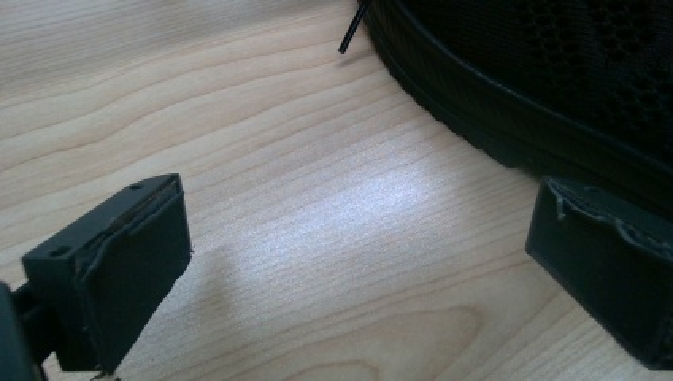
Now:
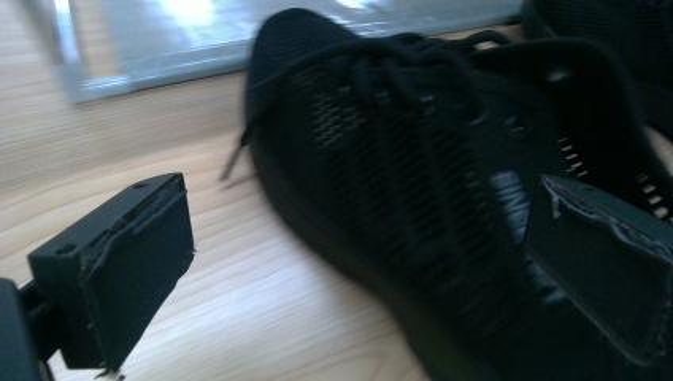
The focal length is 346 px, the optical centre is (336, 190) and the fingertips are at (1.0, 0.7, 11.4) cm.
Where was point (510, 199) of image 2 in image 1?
out of view
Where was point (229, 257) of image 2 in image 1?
[351, 146]
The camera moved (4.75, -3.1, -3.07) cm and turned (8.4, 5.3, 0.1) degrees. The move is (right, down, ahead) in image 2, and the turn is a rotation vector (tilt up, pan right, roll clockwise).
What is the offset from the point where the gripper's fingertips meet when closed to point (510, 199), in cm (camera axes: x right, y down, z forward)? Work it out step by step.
Match in image 1: out of view, so can't triangulate
Depth by eye ≈ 14.0 cm
Right of the camera = (x - centre x) × depth / focal length = (510 - 336) × 14.0 / 346 = 7.0 cm
Down from the camera = (y - centre y) × depth / focal length = (199 - 190) × 14.0 / 346 = 0.4 cm
Offset = (right, down, depth) - fingertips = (7.0, 0.4, 14.0) - (1.0, 0.7, 11.4) = (6.0, -0.3, 2.6) cm
Between the fingers? no
